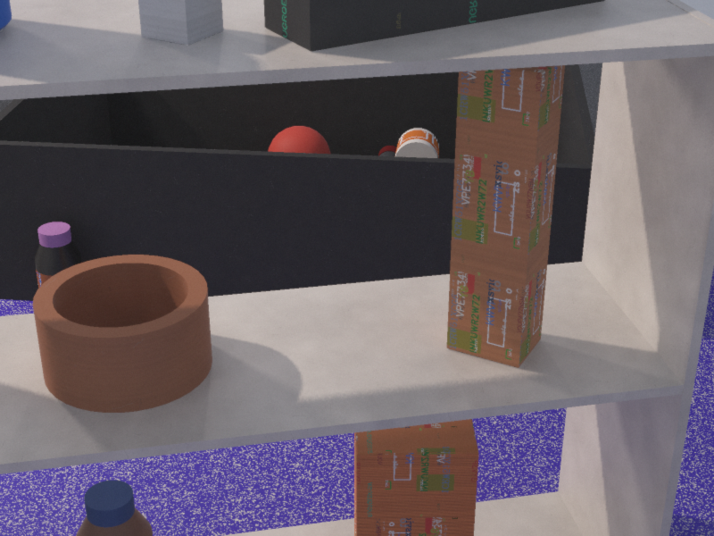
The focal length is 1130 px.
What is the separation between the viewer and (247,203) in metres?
1.076

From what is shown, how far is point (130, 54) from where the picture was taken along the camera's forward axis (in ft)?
1.748

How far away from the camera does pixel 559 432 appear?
952 millimetres

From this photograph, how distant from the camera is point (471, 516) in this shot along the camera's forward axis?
28.53 inches

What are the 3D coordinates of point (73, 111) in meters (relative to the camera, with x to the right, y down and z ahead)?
(-0.337, -0.186, 1.342)

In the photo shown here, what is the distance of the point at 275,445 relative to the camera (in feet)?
3.073

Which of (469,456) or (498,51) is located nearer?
(498,51)

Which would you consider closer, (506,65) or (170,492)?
(506,65)

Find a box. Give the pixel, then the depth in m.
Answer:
[502, 209], 0.621 m

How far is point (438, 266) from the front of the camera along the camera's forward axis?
3.563 ft

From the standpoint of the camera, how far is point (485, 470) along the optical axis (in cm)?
90.7

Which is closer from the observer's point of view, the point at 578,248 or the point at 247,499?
the point at 247,499

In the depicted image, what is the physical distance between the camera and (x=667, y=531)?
2.281ft

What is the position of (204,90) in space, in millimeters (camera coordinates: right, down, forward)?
(-195, -227, 1444)

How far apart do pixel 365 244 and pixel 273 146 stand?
0.327m

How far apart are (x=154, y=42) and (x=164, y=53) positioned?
1.9 centimetres

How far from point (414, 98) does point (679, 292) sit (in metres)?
0.819

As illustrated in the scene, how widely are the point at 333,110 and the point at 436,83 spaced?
136 millimetres
